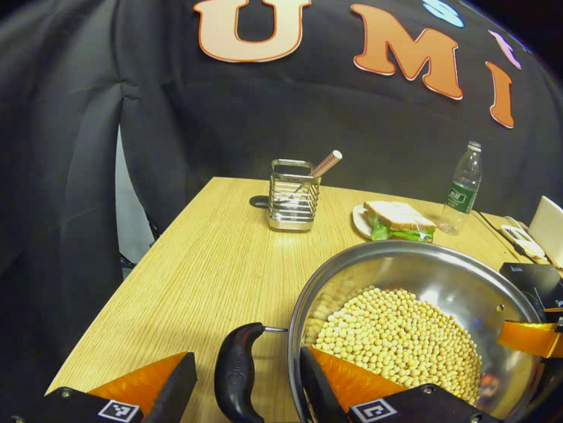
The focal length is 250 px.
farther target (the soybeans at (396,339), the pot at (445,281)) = the pot
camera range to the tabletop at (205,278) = 9.4in
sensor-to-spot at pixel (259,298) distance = 8.8in
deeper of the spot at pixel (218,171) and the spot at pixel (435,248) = the spot at pixel (218,171)
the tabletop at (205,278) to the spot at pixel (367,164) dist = 22.7in
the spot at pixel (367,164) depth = 25.7in
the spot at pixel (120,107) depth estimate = 19.2in
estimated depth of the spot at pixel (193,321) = 7.1in
